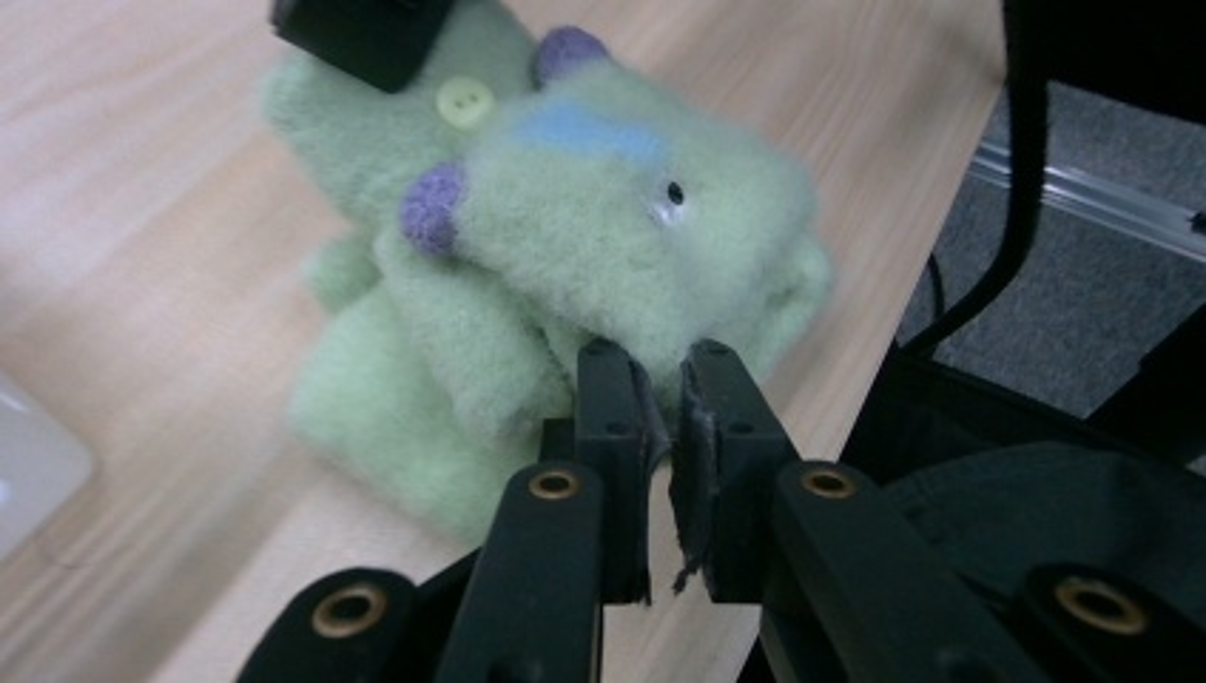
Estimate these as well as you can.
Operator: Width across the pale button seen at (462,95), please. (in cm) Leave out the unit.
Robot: 1.1
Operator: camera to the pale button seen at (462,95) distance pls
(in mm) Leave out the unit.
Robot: 122
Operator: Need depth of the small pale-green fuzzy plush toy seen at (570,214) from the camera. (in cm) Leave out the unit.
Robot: 11.0
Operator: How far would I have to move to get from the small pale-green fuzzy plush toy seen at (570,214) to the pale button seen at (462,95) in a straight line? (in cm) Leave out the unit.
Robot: 3.6
